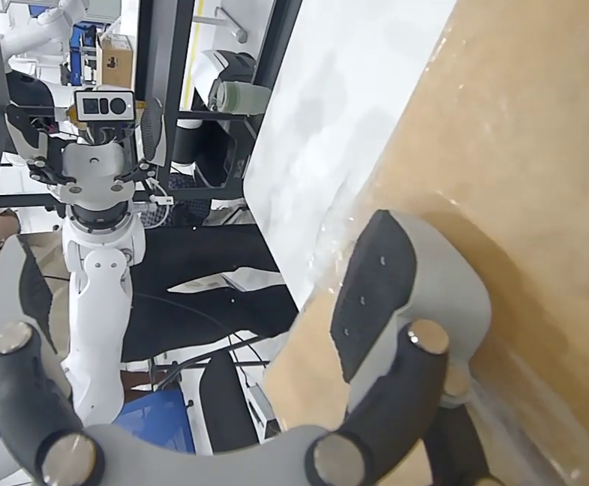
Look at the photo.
Report the point-to-point distance between the point at column 413, row 217 and the point at column 459, row 151. Give it in centimetres. Digits only.
Answer:
2.1
Report the point-to-point distance between the point at column 389, row 240 and the point at column 488, row 181. Give it in centimetres. Digits only.
Answer:
2.8
Report the point-to-point distance between the point at column 302, row 95 and the point at column 332, row 54. Give it in centimetres. Digits only.
Answer:
7.4
